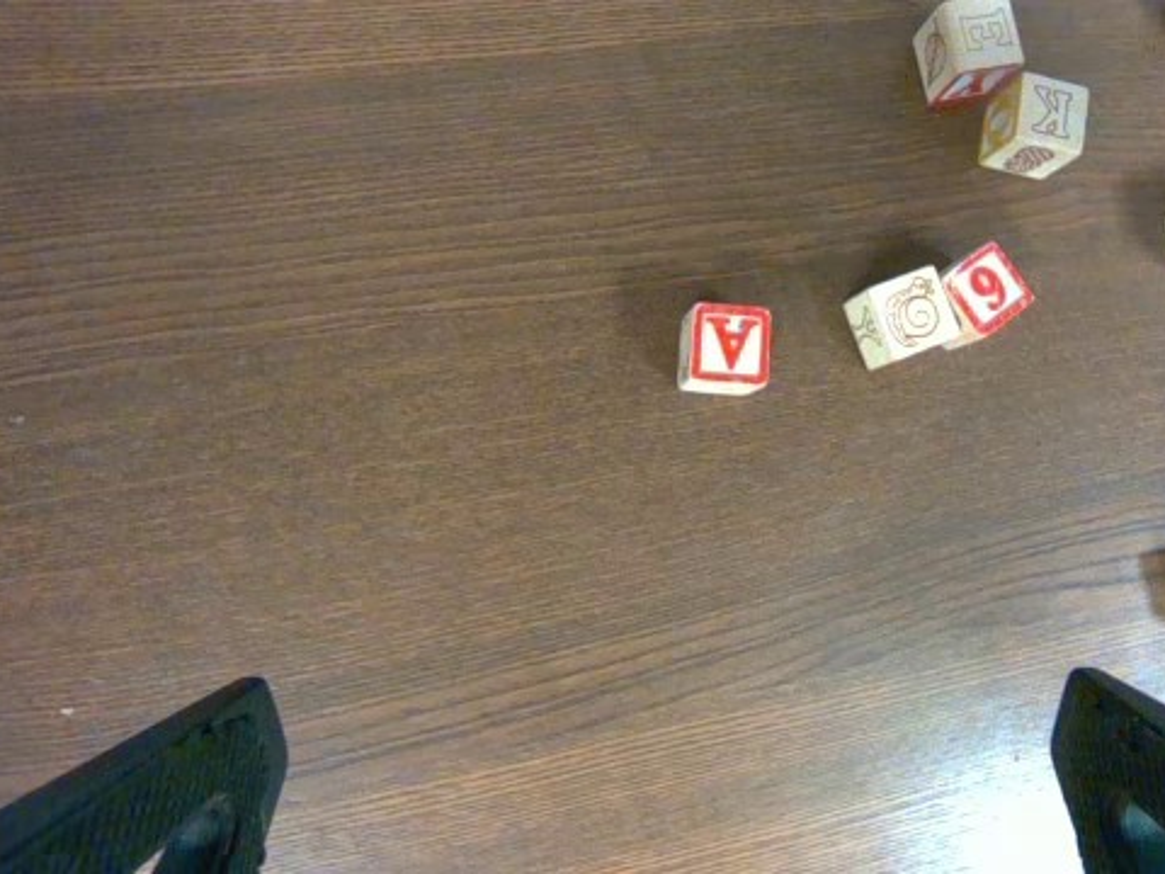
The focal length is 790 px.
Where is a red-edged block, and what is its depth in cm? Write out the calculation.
Pixel: (724, 350)
Endpoints: (680, 346), (767, 352)
Span in the image = √((767 − 680)² + (352 − 346)²) = 87 px
Actual span ≈ 3.3 cm
Depth = focal length × actual span ÷ span in the image = 790 × 3.3 ÷ 87 = 30.0 cm
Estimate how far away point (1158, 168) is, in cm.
36.4
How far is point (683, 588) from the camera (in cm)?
31.8
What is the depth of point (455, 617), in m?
0.304
